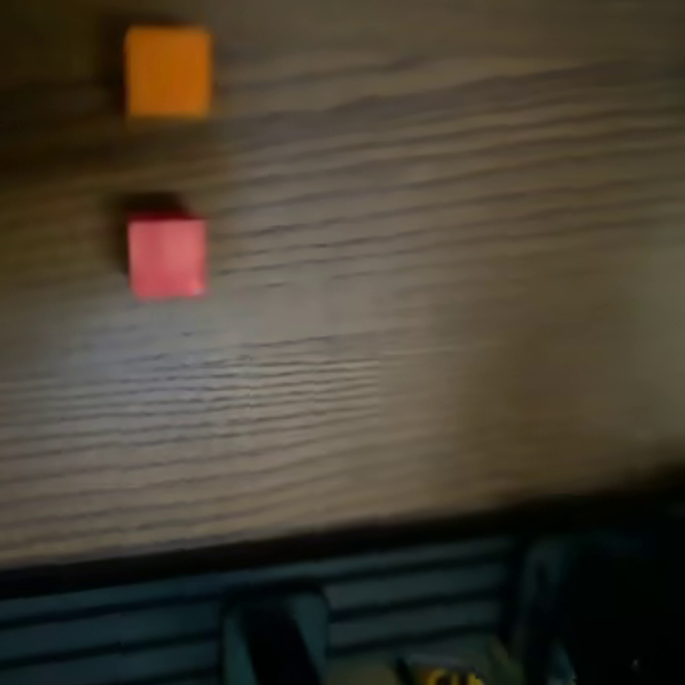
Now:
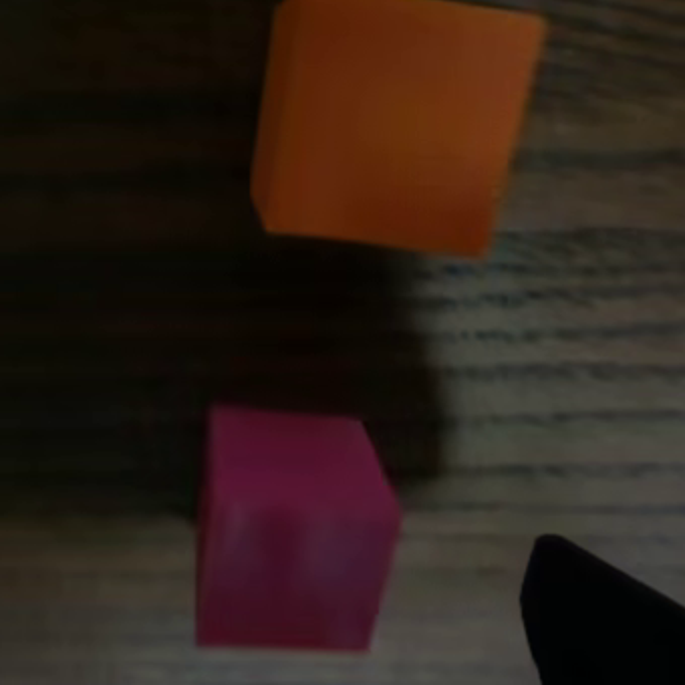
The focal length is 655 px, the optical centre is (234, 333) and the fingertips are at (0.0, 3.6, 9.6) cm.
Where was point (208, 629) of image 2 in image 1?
[138, 291]
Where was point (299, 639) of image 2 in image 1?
[176, 291]
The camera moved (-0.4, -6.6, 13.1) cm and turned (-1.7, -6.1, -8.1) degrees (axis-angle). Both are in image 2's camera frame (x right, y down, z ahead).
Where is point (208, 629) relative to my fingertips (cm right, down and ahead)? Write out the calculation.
Match in image 1: (138, 291)
Lens distortion: small
Corrected for the turn = (138, 291) rotated by (1.7, 6.1, 8.1) degrees = (216, 264)
Parallax in y = 264 - 629 = -365 px
Pixels from centre = 264 - 333 = -69 px
Depth = (focal length * move down - pixels from centre * move ahead) / parallax = (655 * (-6.6) - (-69) * 13.1) / (-365) = (-4323 - (-903.9)) / (-365) = -3419.1 / (-365) = 9.4 cm
Right of the camera = (x - centre x) * depth / focal length = (208 - 234) * 9.4 / 655 = -0.4 cm
Down from the camera = (y - centre y) * depth / focal length = (629 - 333) * 9.4 / 655 = 4.2 cm
Offset = (right, down, depth) - fingertips = (-0.4, 4.2, 9.4) - (0.0, 3.6, 9.6) = (-0.4, 0.6, -0.2) cm
Between the fingers? yes
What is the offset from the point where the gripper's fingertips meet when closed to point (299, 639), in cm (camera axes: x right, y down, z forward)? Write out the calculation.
Match in image 1: (176, 291)
Lens distortion: small
Corrected for the turn = (176, 291) rotated by (1.7, 6.1, 8.1) degrees = (253, 269)
Parallax in y = 269 - 639 = -370 px
Pixels from centre = 269 - 333 = -64 px
Depth = (focal length * move down - pixels from centre * move ahead) / parallax = (655 * (-6.6) - (-64) * 13.1) / (-370) = (-4323 - (-838.4)) / (-370) = -3484.6 / (-370) = 9.4 cm
Right of the camera = (x - centre x) * depth / focal length = (299 - 234) * 9.4 / 655 = 0.9 cm
Down from the camera = (y - centre y) * depth / focal length = (639 - 333) * 9.4 / 655 = 4.4 cm
Offset = (right, down, depth) - fingertips = (0.9, 4.4, 9.4) - (0.0, 3.6, 9.6) = (0.9, 0.8, -0.2) cm
Between the fingers? yes
